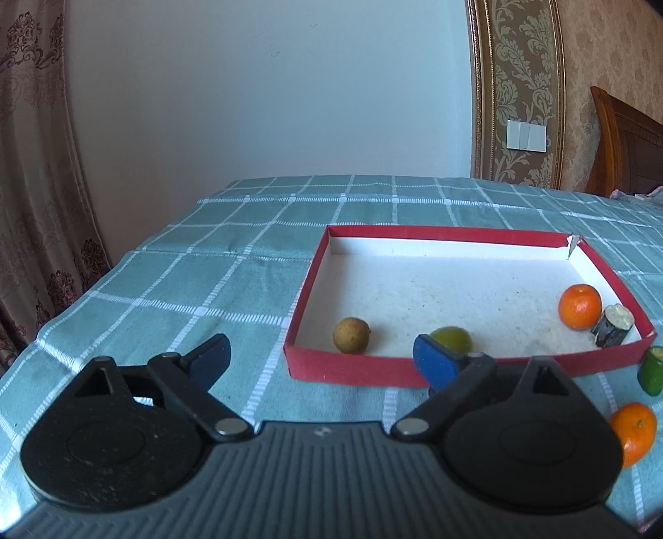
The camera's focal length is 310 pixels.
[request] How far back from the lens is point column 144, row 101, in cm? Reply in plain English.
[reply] The z-distance from the camera to point column 144, row 101 is 71.9 centimetres.
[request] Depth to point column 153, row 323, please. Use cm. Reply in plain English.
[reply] In this image, the depth of point column 153, row 323 is roughly 26.6 centimetres.
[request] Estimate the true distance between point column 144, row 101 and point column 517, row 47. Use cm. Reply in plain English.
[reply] A straight line from point column 144, row 101 to point column 517, row 47 would be 114.0 centimetres long.
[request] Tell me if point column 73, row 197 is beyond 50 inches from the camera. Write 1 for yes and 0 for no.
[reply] 0
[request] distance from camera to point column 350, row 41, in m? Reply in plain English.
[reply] Along the camera's viewing axis, point column 350, row 41 is 0.688 metres out.
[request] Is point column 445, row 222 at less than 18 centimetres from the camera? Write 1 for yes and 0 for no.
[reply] 0
